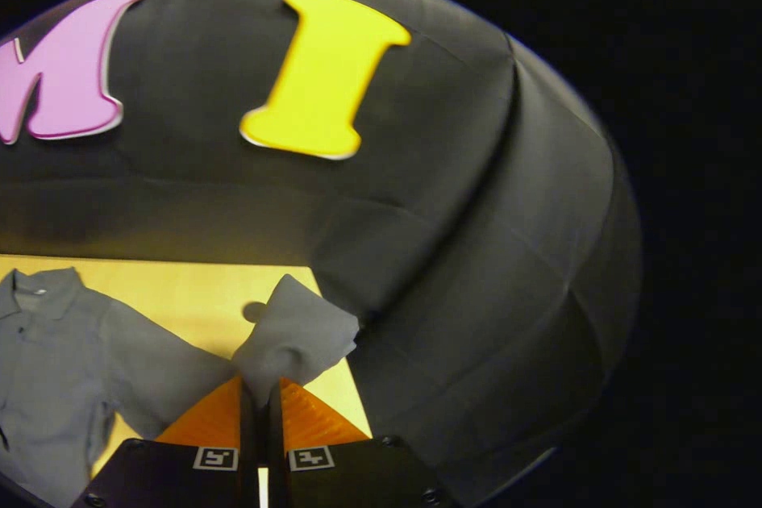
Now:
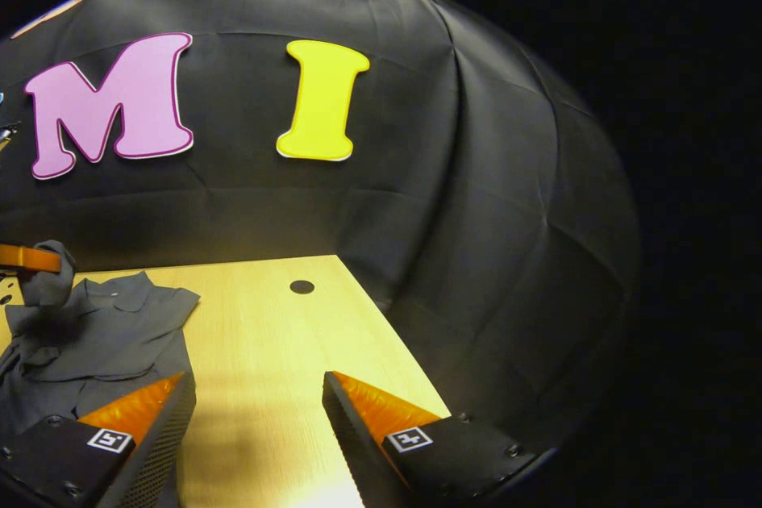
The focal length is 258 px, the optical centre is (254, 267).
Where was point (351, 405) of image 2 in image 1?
on the gripper
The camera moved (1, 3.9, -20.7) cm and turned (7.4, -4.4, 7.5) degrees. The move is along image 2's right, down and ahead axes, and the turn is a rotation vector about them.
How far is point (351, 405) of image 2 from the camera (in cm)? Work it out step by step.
Match in image 1: it moves with the camera, so can't triangulate
Depth: about 9.9 cm
